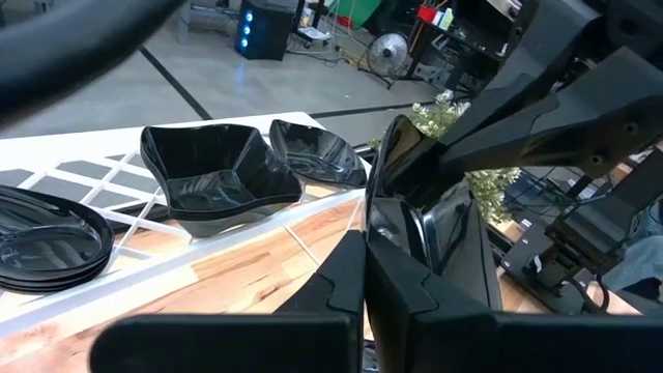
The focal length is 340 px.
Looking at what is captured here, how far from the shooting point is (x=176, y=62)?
109.27 inches

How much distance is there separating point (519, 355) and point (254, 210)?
7.58 inches

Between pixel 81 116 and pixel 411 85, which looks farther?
pixel 411 85

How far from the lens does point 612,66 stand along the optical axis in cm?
12.8

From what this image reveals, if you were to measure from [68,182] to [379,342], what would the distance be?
9.41 inches

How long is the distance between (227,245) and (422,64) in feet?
15.111

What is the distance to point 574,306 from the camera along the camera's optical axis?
0.491 meters

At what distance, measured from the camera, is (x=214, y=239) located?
0.700ft

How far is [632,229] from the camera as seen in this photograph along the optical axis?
0.422 m

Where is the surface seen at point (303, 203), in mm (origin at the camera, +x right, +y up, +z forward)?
(-25, -11, 273)

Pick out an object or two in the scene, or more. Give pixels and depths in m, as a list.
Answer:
- lattice [104,170]: 0.245 m
- held plate [430,224]: 0.155 m
- squarish black plate [211,177]: 0.257 m

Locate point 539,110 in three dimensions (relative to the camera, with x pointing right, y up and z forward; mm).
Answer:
(85, 33, 139)

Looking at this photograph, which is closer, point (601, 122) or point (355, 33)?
point (601, 122)

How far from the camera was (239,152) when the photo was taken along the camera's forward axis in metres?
0.277

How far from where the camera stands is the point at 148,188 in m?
0.245

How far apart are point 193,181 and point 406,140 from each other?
0.166m

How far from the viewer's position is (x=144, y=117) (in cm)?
203.9

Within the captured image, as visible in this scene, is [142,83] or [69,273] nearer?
[69,273]
